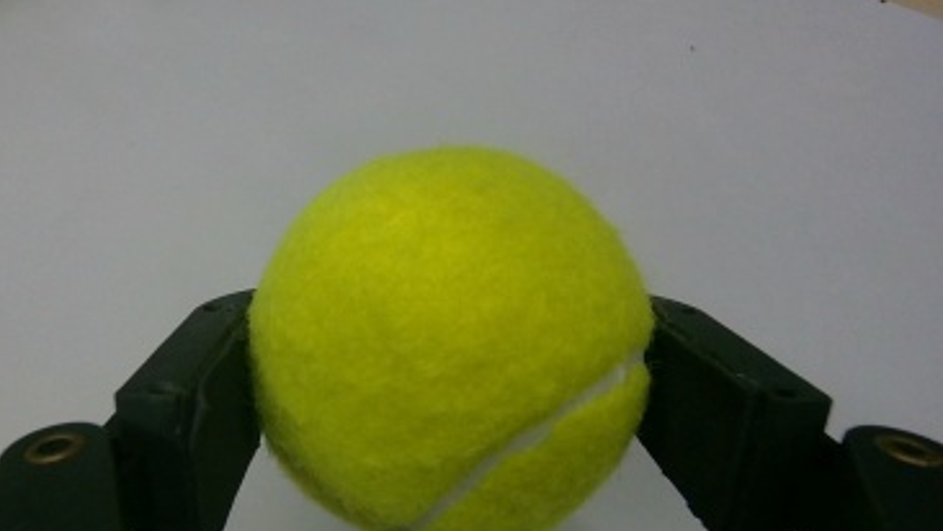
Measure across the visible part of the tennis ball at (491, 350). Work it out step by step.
Physical size ≈ 5.8 cm
Edge pixels: (251, 350), (642, 350)
Apparent size = 642 - 251 = 391 px
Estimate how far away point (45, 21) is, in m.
0.26
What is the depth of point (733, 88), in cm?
22.5
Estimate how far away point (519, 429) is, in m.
0.07
